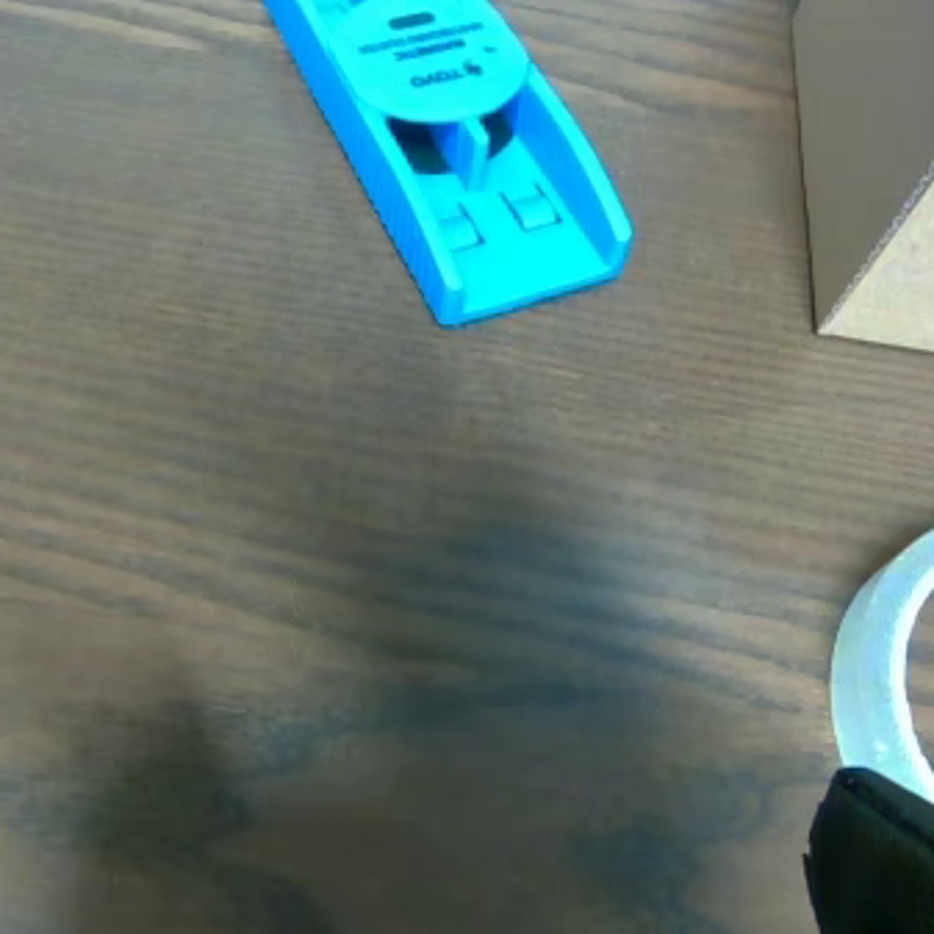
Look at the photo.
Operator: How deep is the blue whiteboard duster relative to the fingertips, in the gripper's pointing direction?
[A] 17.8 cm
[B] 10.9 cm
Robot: [A]
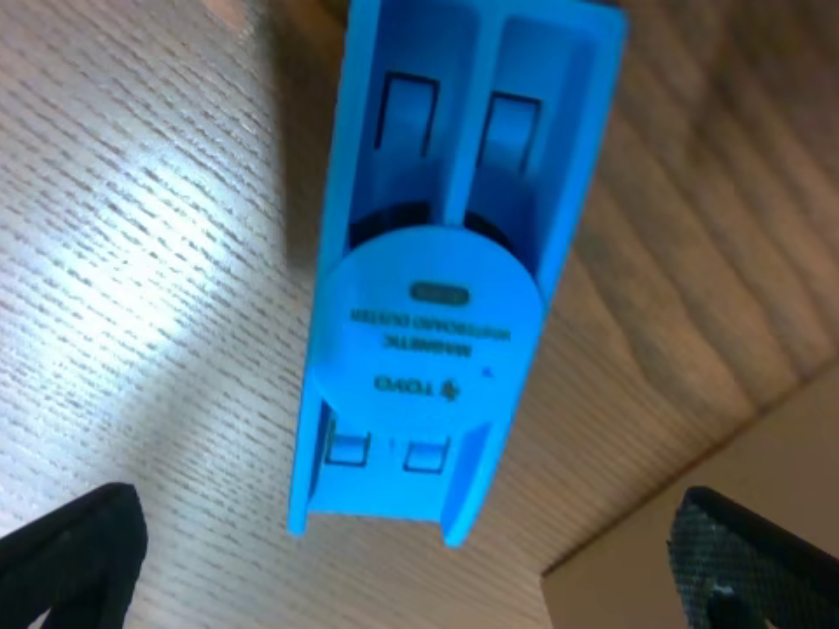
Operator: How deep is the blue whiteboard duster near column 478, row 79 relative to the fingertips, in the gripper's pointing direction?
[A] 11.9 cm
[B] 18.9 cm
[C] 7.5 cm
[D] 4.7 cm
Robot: [D]
